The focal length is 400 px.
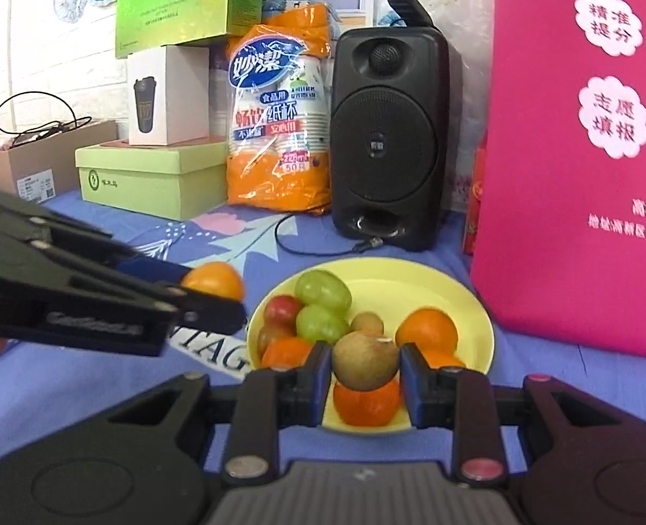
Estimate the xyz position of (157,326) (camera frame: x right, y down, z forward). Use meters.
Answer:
(-0.057, 0.022, 0.127)

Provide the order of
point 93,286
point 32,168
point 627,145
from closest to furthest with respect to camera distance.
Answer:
point 93,286 < point 627,145 < point 32,168

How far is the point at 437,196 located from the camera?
0.395 metres

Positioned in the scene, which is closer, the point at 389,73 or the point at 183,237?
the point at 389,73

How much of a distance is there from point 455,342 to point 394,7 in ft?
1.163

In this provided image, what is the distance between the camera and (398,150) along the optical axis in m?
0.384

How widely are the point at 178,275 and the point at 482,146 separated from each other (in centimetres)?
30.7

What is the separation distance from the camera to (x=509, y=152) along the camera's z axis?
27.8 centimetres

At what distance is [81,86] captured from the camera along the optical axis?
764mm

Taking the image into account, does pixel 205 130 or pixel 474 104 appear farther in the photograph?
pixel 205 130

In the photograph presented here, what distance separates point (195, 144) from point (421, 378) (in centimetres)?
51.1

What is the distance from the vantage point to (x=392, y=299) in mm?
351

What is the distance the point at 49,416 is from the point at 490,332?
1.125 ft

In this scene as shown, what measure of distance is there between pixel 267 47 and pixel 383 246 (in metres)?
0.299

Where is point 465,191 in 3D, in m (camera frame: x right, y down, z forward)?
(0.184, -0.092, 0.491)

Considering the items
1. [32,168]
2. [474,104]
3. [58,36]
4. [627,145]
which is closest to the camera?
[627,145]

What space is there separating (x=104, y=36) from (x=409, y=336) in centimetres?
85.9

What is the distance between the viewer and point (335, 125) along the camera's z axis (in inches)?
16.24

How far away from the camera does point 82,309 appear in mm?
103

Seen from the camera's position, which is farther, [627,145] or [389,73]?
[389,73]

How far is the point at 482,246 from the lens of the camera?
286mm

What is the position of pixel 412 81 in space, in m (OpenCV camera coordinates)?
(0.084, -0.175, 0.352)

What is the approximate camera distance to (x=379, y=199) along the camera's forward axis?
1.357 ft
